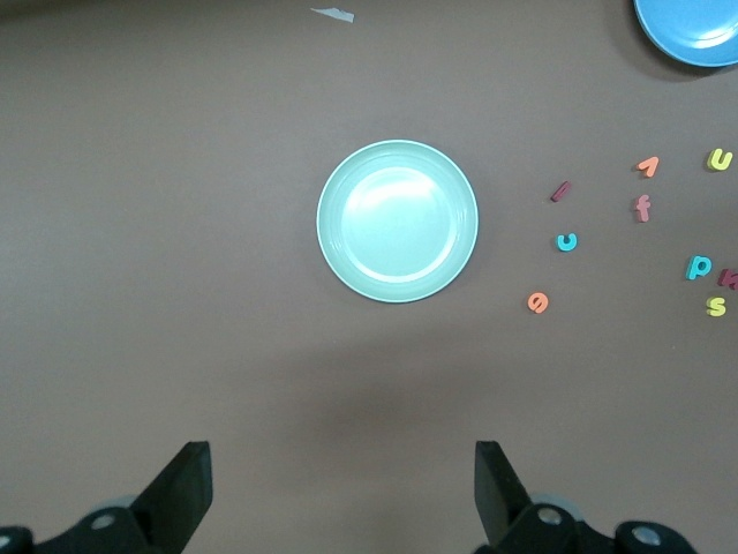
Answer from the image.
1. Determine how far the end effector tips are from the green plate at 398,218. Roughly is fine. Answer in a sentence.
The straight-line distance between the gripper tips and the green plate at 398,218 is 43 cm.
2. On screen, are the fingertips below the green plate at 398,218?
Yes.
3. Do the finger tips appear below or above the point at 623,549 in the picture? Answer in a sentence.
In the picture, the finger tips are above the point at 623,549.
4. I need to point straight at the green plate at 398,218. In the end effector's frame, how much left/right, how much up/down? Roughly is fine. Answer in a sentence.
The alignment correction needed for the green plate at 398,218 in the gripper's frame is 4 cm to the right and 11 cm up.
